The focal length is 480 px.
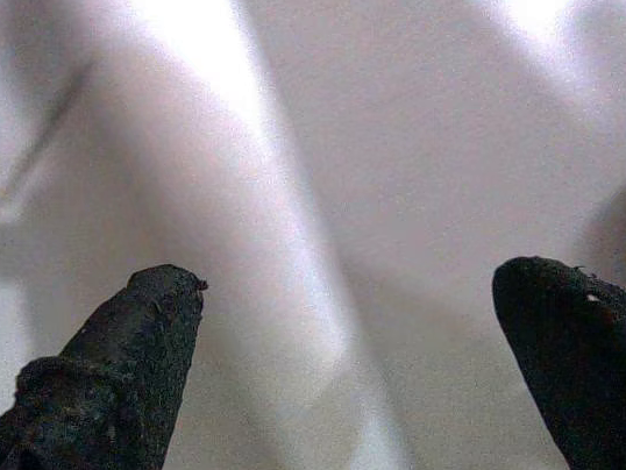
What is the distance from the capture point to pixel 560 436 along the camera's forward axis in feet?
0.26

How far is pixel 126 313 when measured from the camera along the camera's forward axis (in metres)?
0.07

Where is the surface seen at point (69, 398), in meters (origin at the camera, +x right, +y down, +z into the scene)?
(-0.030, 0.020, 0.059)

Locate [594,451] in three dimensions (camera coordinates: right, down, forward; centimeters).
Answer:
(4.2, 3.2, 6.9)

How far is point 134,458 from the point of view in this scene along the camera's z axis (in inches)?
2.61

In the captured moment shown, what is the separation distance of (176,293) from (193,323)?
1.3cm

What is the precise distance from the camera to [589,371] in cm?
6.9

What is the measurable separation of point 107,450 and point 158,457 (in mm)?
16

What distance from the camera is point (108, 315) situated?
0.242ft

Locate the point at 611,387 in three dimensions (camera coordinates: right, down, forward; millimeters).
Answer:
(41, 21, 64)

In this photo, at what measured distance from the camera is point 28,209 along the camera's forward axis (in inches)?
6.56

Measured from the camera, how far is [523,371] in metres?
0.09

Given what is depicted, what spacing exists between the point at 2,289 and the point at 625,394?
195mm

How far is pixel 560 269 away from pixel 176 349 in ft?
0.23

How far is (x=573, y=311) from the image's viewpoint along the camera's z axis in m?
0.07

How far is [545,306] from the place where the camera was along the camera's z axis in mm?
82
